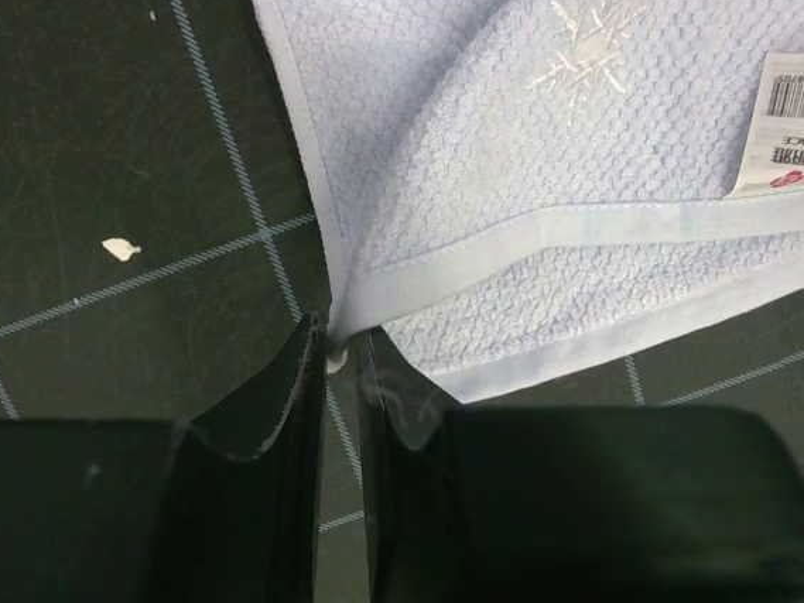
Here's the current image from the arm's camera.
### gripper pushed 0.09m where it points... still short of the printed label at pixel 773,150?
no

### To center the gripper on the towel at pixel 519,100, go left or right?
right

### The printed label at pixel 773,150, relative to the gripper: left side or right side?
right

